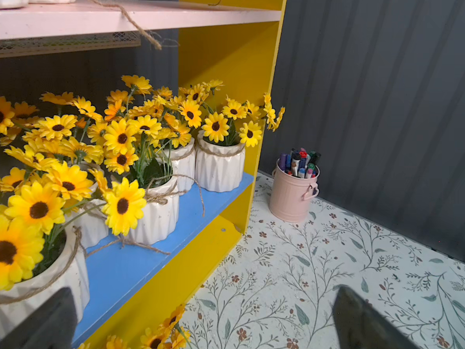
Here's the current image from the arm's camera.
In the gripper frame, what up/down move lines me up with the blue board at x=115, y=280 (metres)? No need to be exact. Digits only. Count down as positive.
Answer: 0.18
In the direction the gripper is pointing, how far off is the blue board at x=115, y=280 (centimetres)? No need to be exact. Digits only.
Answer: 15
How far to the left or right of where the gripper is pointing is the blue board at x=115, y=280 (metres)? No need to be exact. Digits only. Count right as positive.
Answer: -0.10
